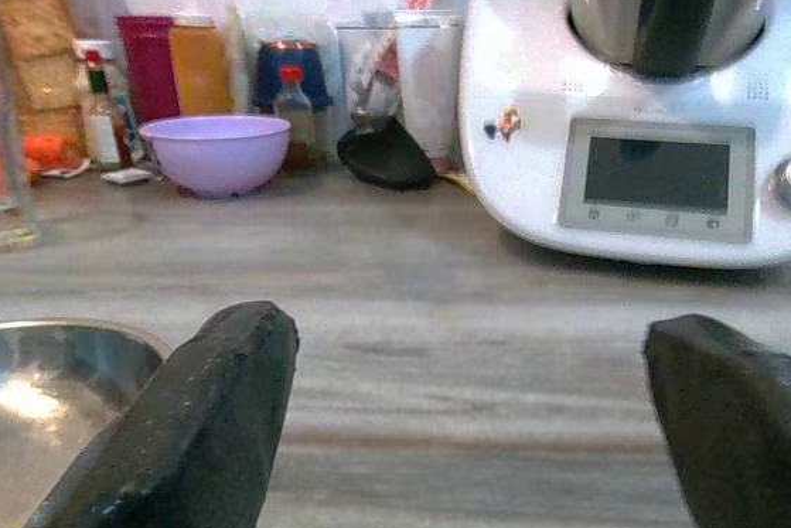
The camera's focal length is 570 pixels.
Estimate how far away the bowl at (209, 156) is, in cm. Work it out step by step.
Real size ≈ 11.7 cm
Edges: (157, 156), (285, 156)
Apparent size = 285 − 157 = 128 px
Distance from the camera = focal length × real size ÷ apparent size = 570 × 11.7 ÷ 128 = 52.1 cm
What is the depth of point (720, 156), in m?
0.380
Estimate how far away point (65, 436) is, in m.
0.219
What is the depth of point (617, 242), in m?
0.378
